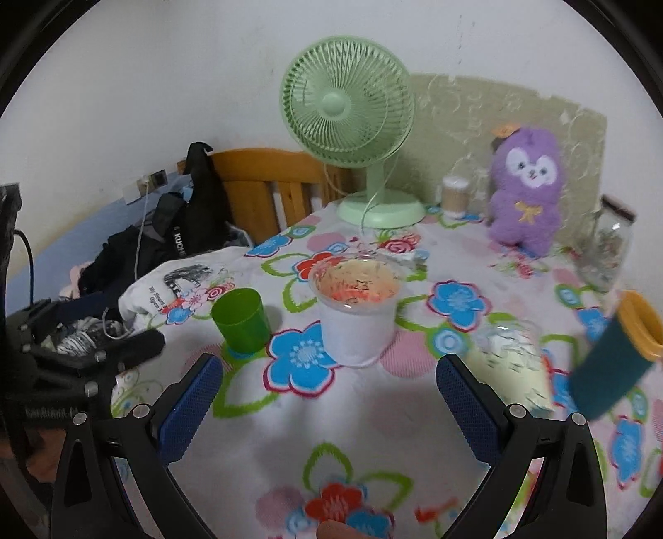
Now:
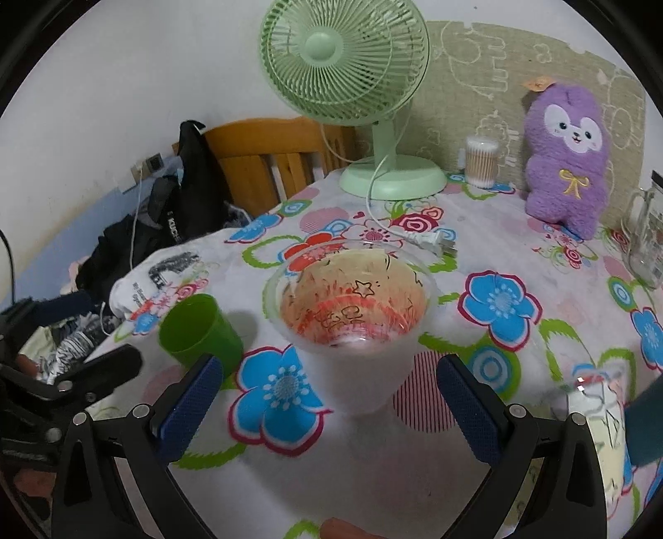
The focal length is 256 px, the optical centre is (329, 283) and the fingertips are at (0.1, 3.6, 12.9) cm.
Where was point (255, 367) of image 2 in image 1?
[282, 342]
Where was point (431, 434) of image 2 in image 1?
[409, 380]
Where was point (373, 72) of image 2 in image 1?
[372, 128]
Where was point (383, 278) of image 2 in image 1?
[375, 279]
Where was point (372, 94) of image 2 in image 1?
[369, 145]
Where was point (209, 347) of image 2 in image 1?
[251, 325]
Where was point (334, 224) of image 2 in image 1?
[334, 245]
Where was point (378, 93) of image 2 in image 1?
[374, 144]
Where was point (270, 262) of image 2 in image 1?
[286, 272]
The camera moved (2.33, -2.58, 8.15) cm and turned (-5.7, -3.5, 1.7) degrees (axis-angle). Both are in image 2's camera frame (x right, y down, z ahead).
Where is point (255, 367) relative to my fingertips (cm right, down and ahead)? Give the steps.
Match in image 1: (282, 342)
Lens distortion: small
With the camera's turn undone = (282, 342) rotated by (5.7, 3.5, -1.7) degrees = (300, 316)
Parallax in y = 316 - 367 = -51 px
Pixels from centre = 316 - 283 = 33 px
Depth = (focal length × move down - pixels from centre × move ahead) / parallax = (256 × (-2.58) - 33 × 8.15) / (-51) = (-660.48 - 268.95) / (-51) = -929.43 / (-51) = 18.2 cm
Right of the camera ≈ -5.7 cm
Down from the camera ≈ 6.4 cm
Offset = (right, down, depth) - fingertips = (-5.7, 6.4, 18.2) - (0.1, 3.6, 12.9) = (-5.8, 2.8, 5.3) cm
Would the fingertips close on that exact spot? no
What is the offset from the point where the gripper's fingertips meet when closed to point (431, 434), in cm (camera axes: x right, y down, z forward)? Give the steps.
Match in image 1: (409, 380)
Lens distortion: too large to triangulate
Depth by eye ≈ 11.8 cm
Right of the camera ≈ 5.7 cm
Down from the camera ≈ 8.6 cm
Offset = (right, down, depth) - fingertips = (5.7, 8.6, 11.8) - (0.1, 3.6, 12.9) = (5.6, 5.0, -1.1) cm
Would the fingertips close on that exact spot? no
